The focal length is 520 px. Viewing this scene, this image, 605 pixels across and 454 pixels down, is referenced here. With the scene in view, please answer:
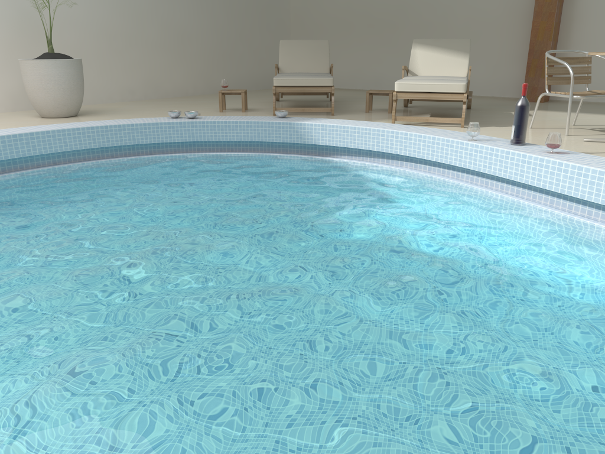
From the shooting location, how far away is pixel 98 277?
2465mm

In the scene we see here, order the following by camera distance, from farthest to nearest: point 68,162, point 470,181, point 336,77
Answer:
1. point 336,77
2. point 68,162
3. point 470,181

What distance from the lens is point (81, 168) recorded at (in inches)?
184

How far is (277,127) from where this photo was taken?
5.16m

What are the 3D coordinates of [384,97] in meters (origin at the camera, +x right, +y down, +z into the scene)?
(1.32, -2.09, 8.45)

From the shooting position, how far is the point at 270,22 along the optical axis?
9.88 m

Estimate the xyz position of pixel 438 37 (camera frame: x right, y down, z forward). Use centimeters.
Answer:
(222, -310, 857)

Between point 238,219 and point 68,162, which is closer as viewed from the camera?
point 238,219

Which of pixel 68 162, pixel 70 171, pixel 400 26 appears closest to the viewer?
pixel 70 171

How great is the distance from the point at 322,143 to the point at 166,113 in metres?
2.42

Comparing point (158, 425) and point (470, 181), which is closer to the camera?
point (158, 425)

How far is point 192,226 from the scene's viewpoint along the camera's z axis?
317 cm

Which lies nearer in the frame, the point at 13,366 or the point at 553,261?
the point at 13,366

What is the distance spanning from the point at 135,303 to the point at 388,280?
3.70 feet

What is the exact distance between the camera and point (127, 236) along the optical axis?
301cm

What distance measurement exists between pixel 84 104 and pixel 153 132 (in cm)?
285

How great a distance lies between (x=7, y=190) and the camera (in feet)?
13.0

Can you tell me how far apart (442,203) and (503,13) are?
18.4 ft

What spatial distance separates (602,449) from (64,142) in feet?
15.3

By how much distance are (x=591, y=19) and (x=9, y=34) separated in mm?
7599

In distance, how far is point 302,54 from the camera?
7.36m

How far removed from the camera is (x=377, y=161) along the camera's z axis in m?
4.89

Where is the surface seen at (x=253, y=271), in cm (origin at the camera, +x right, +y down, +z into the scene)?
(-24, 22, 253)
